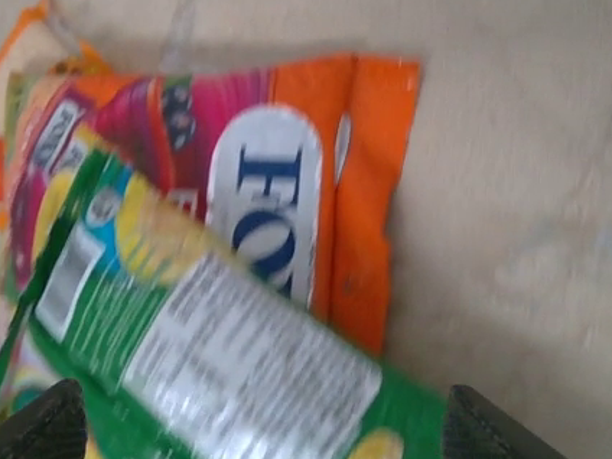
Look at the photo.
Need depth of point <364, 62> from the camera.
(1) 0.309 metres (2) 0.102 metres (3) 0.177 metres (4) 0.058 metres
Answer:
3
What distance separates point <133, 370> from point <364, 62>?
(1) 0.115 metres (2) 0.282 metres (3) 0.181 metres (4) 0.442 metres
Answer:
1
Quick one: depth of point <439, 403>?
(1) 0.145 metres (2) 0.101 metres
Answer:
1
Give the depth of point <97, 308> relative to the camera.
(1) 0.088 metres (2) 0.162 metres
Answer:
2
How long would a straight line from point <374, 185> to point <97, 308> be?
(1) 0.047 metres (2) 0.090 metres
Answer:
2
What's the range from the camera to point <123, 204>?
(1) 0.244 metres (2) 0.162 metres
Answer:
2
